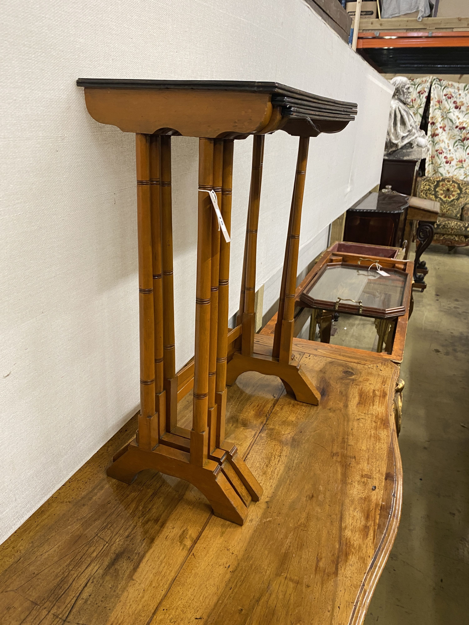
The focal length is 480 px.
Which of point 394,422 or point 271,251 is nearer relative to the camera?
point 394,422

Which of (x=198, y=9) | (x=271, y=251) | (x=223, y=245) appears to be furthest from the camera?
(x=271, y=251)

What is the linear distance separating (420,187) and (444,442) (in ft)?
11.2

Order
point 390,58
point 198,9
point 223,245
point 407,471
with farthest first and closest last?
point 390,58 > point 407,471 > point 198,9 > point 223,245

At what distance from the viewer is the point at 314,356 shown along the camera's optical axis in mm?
1239

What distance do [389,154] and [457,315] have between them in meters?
1.55

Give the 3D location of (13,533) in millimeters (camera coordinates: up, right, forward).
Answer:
(-309, -309, 671)

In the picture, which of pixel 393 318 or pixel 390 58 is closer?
pixel 393 318

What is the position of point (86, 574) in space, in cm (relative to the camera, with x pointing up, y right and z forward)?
(-34, -19, 63)

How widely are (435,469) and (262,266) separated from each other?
46.6 inches

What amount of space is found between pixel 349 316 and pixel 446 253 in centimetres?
220

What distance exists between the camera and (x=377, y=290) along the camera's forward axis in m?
1.71

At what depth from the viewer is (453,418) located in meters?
2.23

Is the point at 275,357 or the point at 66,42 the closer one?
the point at 66,42

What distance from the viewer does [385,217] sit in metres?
2.66

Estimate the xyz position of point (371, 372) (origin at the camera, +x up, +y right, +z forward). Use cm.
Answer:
(-15, 33, 117)

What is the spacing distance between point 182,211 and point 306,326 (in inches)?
61.1

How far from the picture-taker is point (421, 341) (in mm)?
2967

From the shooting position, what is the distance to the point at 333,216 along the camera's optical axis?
7.29ft

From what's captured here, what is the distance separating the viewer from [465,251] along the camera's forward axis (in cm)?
492

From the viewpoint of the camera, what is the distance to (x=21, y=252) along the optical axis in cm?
56

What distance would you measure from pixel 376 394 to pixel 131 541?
62cm

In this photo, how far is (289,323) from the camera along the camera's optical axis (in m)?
0.98
